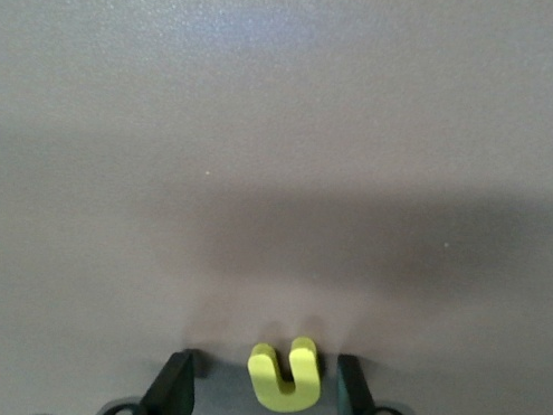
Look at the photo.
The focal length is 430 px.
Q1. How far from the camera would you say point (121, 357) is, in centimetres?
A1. 16.1 cm

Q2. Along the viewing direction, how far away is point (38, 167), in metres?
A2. 0.149 m

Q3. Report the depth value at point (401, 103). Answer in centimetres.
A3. 13.0 cm

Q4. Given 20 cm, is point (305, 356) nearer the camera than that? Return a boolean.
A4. true

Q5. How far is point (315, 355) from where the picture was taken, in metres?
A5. 0.145 m

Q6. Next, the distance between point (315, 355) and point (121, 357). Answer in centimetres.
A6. 7.3 cm

